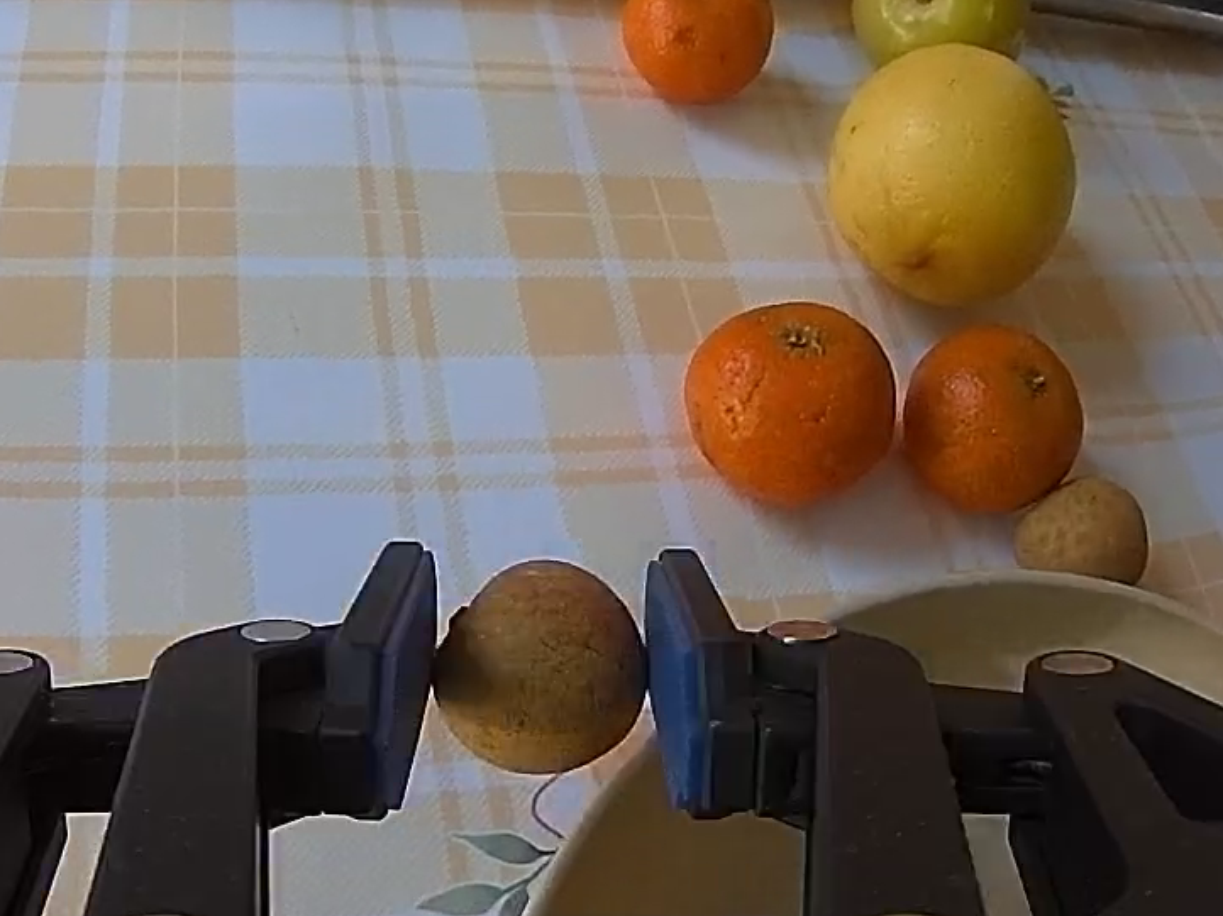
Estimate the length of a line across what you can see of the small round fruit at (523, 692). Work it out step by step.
Real size ~ 2.3 cm
Endpoints: (467, 749), (618, 598)
Apparent size = sqrt((618 - 467)**2 + (749 - 598)**2) = 214 px
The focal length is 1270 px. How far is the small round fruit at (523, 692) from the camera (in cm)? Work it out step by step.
Depth = focal length * real size / apparent size = 1270 * 2.3 / 214 = 13.6 cm
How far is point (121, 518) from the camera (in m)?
0.207
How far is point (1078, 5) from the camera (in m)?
0.363
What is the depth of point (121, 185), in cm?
25.2
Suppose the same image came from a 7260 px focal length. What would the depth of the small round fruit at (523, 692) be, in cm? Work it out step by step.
Depth = focal length * real size / apparent size = 7260 * 2.3 / 214 = 78.0 cm
